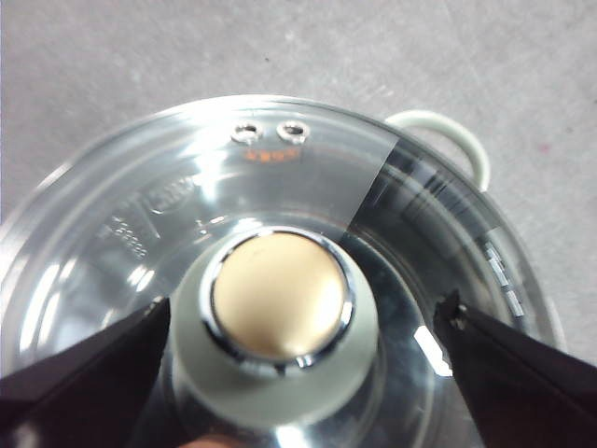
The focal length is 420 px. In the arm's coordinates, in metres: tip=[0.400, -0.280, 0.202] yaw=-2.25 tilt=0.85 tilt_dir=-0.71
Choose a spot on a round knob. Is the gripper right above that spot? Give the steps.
Round knob: at (280, 300)
Spot straight below the gripper: (305, 310)
Gap right in the image: about -0.009 m
Gap up in the image: about -0.001 m
Image right, in the arm's axes = (cos(yaw), sin(yaw)) = (cos(-2.25), sin(-2.25)) = (-0.628, -0.778)
Image up, in the arm's axes = (-sin(yaw), cos(yaw)) = (0.778, -0.628)
Move = gap right * image right + gap up * image up = -0.009 * (-0.628, -0.778) + (-0.001) * (0.778, -0.628) = (0.005, 0.008) m
Goal = tip + move = (0.400, -0.280) + (0.005, 0.008) = (0.405, -0.272) m
Distance to move = sqrt(0.005^2 + 0.008^2) = 0.009 m
Lined up (within 0.02 m)? 0.009 < 0.02, so yes
